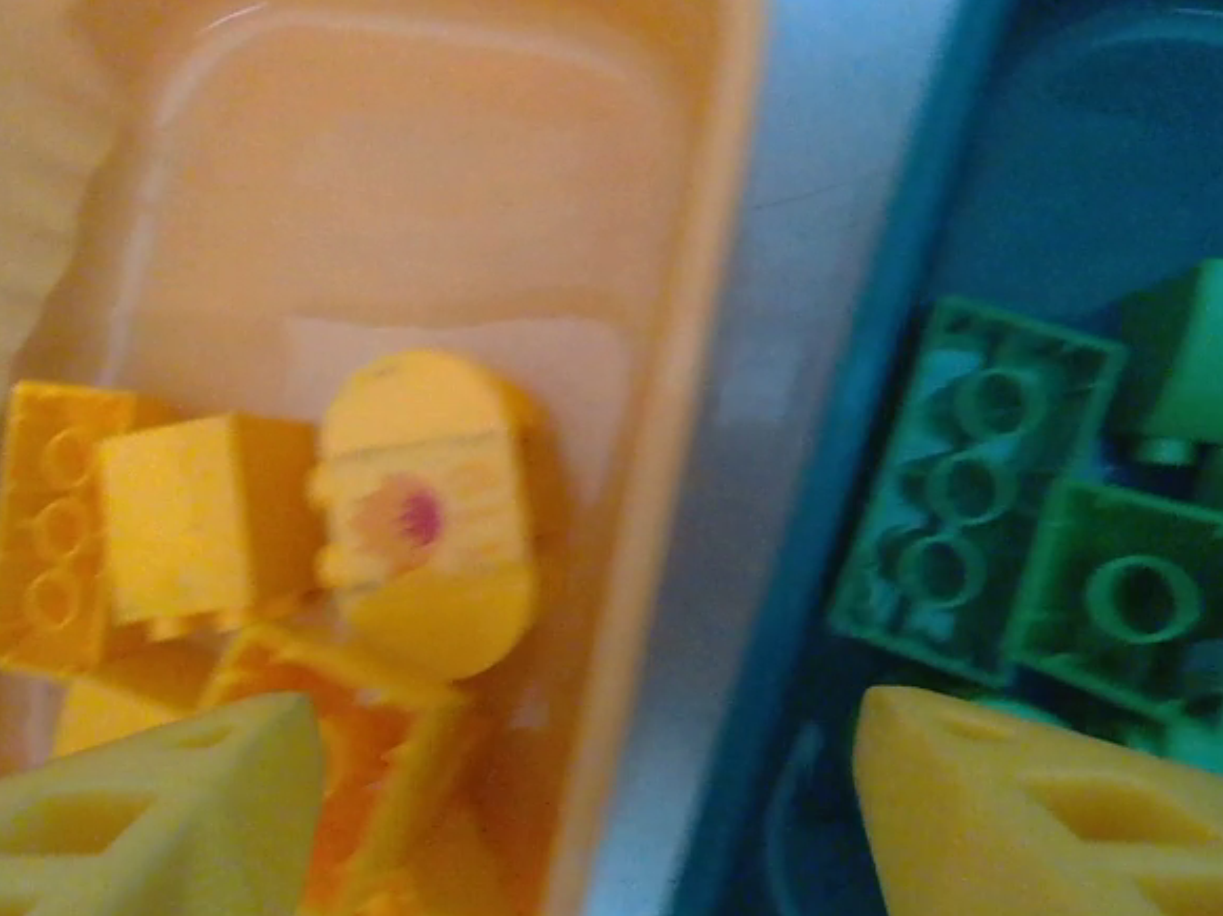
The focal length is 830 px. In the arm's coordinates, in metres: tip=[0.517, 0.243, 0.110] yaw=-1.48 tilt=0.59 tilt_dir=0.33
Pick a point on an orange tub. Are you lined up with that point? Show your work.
Orange tub: at (234, 156)
Going straight down, the gripper lands at: (613, 688)
Offset right in the image ≈ -0.097 m
Offset up in the image ≈ 0.112 m
Image right, in the arm's axes = (cos(yaw), sin(yaw)) = (cos(-1.48), sin(-1.48)) = (0.091, -0.996)
Image up, in the arm's axes = (-sin(yaw), cos(yaw)) = (0.996, 0.091)
Move = offset right * image right + offset up * image up = -0.097 * (0.091, -0.996) + 0.112 * (0.996, 0.091) = (0.103, 0.107) m
Goal = tip + move = (0.517, 0.243) + (0.103, 0.107) = (0.620, 0.350) m
Length of the move = sqrt(0.103^2 + 0.107^2) = 0.149 m
Lined up (within 0.02 m)? 0.149 >= 0.02, so no
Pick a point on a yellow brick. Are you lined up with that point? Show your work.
Yellow brick: at (215, 533)
Going straight down, the gripper lands at: (613, 688)
Offset right in the image ≈ -0.082 m
Offset up in the image ≈ 0.022 m
Image right, in the arm's axes = (cos(yaw), sin(yaw)) = (cos(-1.48), sin(-1.48)) = (0.091, -0.996)
Image up, in the arm's axes = (-sin(yaw), cos(yaw)) = (0.996, 0.091)
Move = offset right * image right + offset up * image up = -0.082 * (0.091, -0.996) + 0.022 * (0.996, 0.091) = (0.014, 0.084) m
Goal = tip + move = (0.517, 0.243) + (0.014, 0.084) = (0.531, 0.327) m
Length of the move = sqrt(0.014^2 + 0.084^2) = 0.085 m
Lined up (within 0.02 m)? 0.085 >= 0.02, so no
